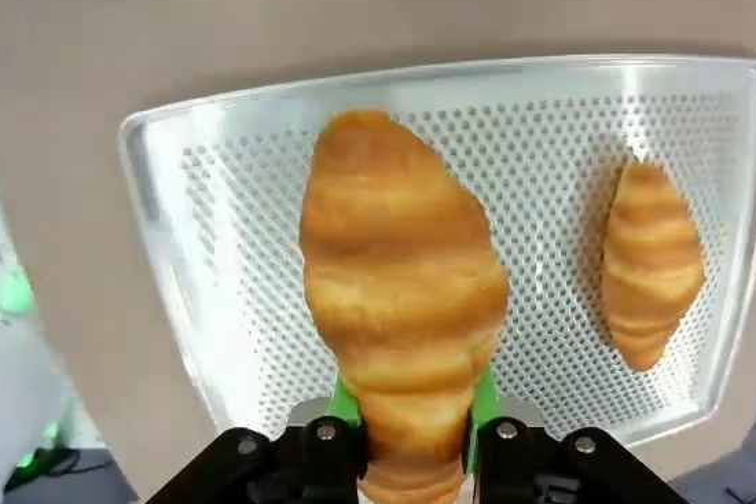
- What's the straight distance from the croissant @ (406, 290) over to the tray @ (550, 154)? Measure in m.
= 0.20
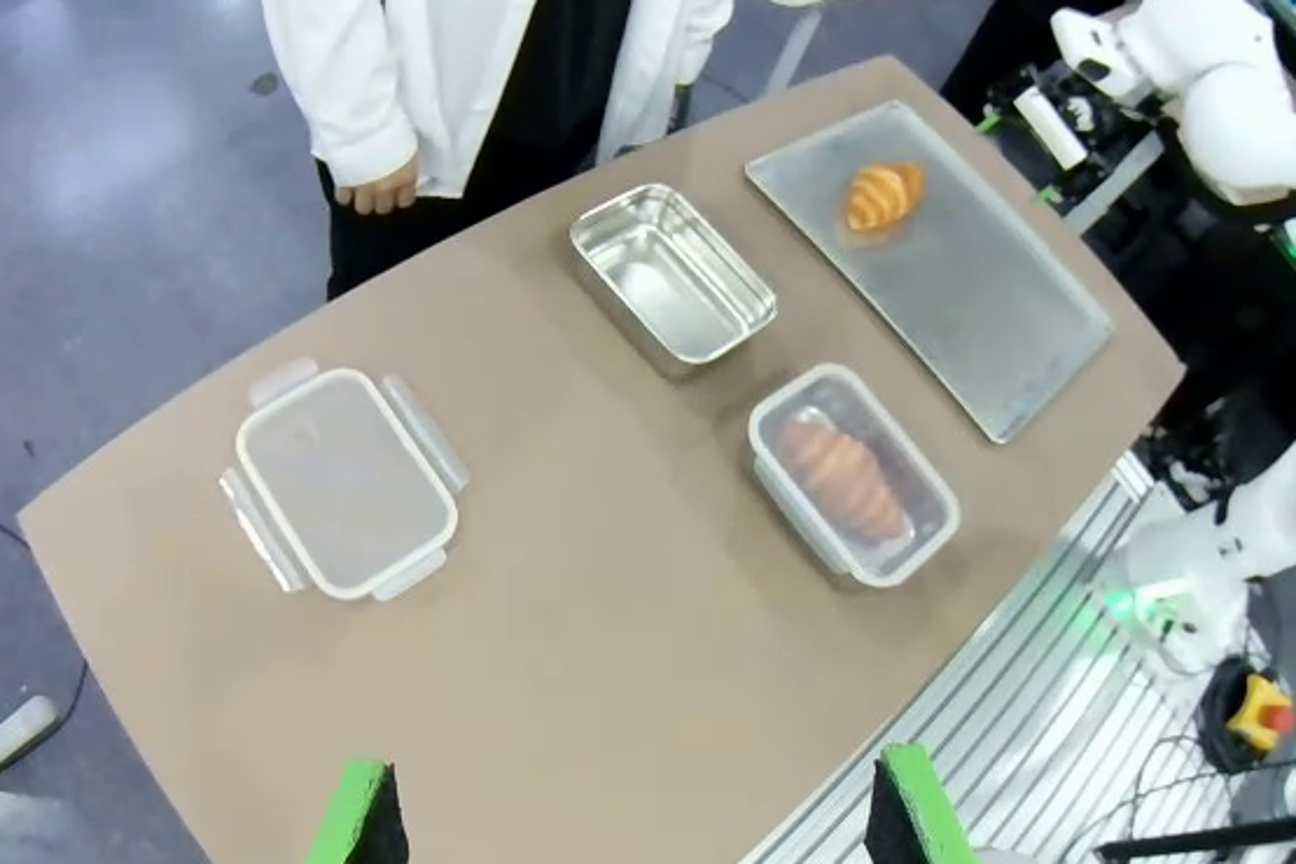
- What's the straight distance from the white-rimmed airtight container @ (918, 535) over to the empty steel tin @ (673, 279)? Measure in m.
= 0.34
